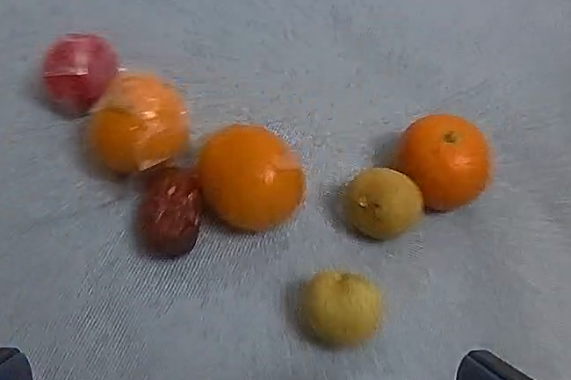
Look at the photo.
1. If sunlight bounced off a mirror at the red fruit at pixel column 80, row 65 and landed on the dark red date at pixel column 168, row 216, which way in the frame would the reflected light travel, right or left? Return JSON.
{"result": "right"}
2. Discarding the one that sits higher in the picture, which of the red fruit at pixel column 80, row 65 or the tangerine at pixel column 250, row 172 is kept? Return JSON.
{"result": "the tangerine"}
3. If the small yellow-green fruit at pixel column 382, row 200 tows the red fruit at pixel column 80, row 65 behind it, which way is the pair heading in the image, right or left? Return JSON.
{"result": "right"}
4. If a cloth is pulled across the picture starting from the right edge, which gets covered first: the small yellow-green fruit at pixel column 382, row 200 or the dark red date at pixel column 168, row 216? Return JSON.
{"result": "the small yellow-green fruit"}
